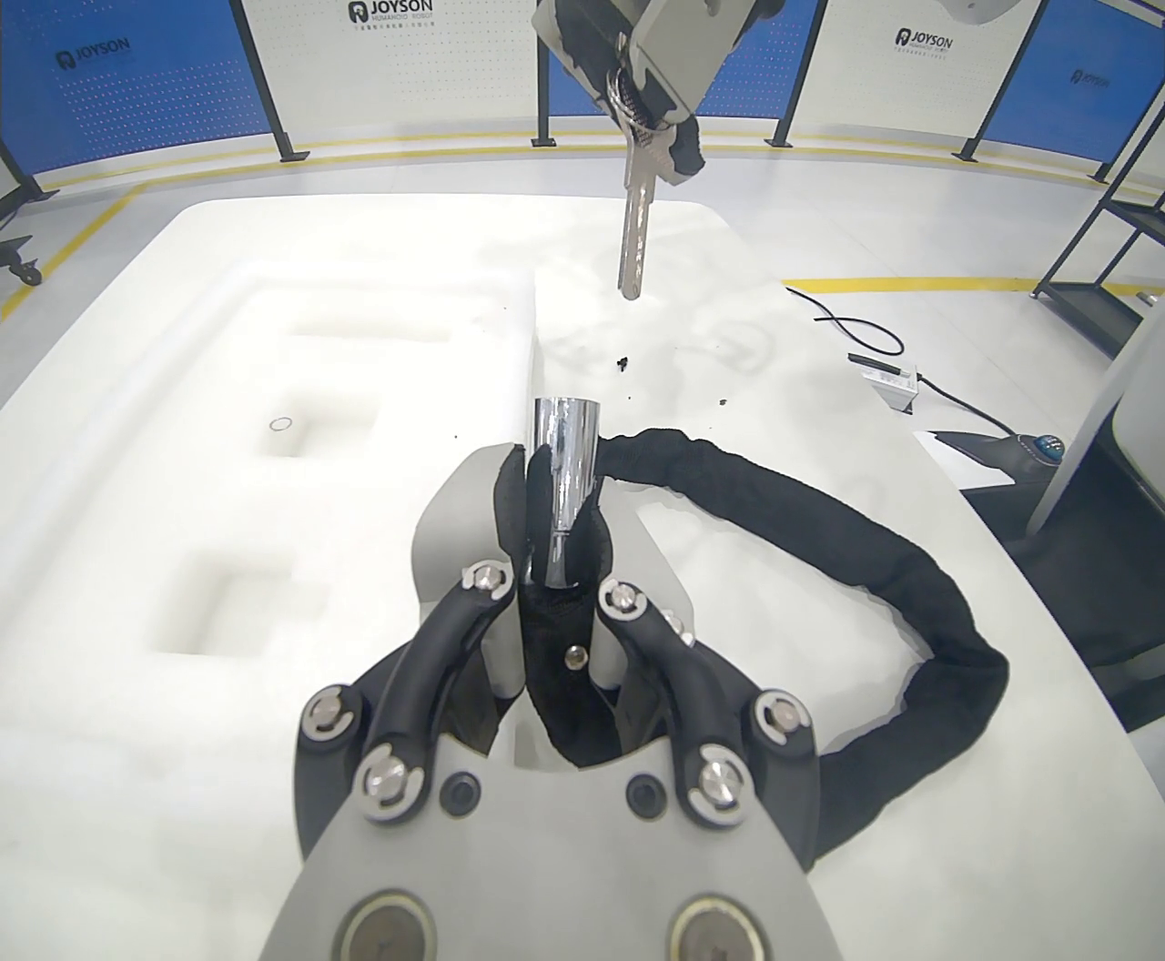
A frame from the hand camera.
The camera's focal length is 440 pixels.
How broad is the cylinder at pixel (564, 439)? Use centimetres. Format: JSON
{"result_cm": 1.9}
What is the real-world size of the cylinder at pixel (564, 439) at its longest? Use centimetres. Format: JSON
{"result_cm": 5.0}
